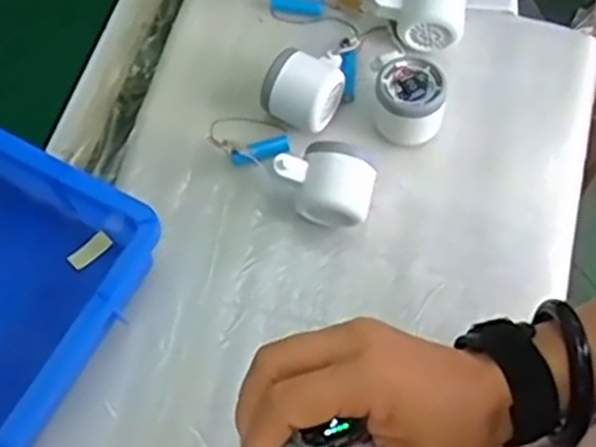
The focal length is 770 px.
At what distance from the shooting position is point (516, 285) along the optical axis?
0.603m

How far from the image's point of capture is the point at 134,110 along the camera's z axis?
2.210 feet

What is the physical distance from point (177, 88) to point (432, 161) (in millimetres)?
232

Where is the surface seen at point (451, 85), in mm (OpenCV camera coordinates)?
(136, -122, 671)

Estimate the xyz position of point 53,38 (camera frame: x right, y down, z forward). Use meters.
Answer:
(-0.240, -0.183, 0.760)

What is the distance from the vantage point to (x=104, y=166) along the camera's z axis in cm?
65.1

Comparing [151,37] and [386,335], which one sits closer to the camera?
[386,335]

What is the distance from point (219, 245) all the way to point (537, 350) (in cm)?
31.2

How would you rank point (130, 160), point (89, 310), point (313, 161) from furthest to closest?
point (130, 160) → point (313, 161) → point (89, 310)

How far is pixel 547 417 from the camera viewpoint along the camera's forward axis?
0.362m

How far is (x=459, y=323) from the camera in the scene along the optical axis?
0.601 meters

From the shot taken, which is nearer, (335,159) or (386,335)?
(386,335)

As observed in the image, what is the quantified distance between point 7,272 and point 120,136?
0.470 feet

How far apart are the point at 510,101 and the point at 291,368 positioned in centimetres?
40.6

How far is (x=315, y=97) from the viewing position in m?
0.623

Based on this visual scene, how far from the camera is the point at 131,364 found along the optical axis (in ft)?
1.968

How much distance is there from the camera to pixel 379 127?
652mm

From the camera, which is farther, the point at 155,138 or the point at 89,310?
the point at 155,138

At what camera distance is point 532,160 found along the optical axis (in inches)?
25.53

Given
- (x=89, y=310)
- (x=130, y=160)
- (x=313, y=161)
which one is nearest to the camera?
(x=89, y=310)

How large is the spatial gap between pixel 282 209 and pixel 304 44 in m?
0.160

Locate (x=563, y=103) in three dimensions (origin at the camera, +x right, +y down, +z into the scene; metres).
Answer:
(0.233, -0.106, 0.663)

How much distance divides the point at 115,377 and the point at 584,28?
0.509 metres
